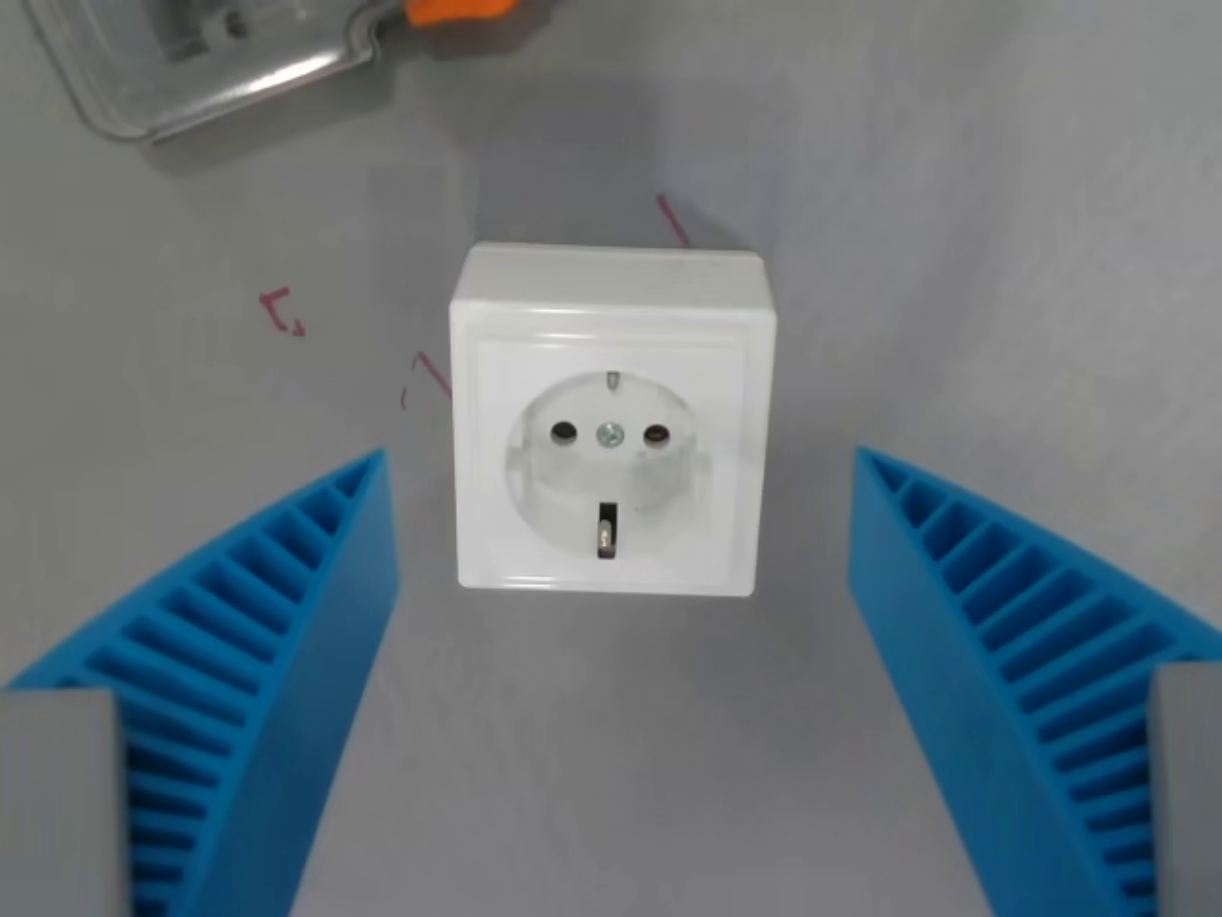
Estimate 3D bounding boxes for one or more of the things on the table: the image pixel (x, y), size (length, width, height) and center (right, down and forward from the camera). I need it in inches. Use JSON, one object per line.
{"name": "white power socket", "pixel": [611, 405], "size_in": [2.4, 2.3, 2.0], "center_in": [0.0, -0.4, 9.5]}

